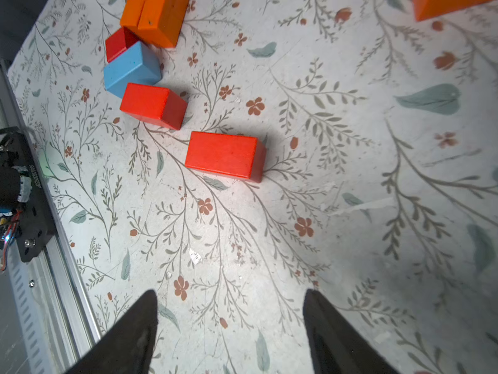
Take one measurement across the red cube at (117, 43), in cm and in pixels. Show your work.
True span ≈ 3.7 cm
Edge pixels: (105, 53), (132, 32)
Span in pixels = √((132 − 105)² + (53 − 32)²) = 34 px
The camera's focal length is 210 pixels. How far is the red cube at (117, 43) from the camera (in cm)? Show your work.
Distance from the camera = focal length × true span ÷ span in pixels = 210 × 3.7 ÷ 34 = 22.9 cm
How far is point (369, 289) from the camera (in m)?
0.138
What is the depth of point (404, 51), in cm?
14.7
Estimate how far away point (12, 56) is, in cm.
43.8
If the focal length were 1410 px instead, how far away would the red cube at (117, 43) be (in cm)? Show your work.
Distance from the camera = focal length × true span ÷ span in pixels = 1410 × 3.7 ÷ 34 = 153.4 cm
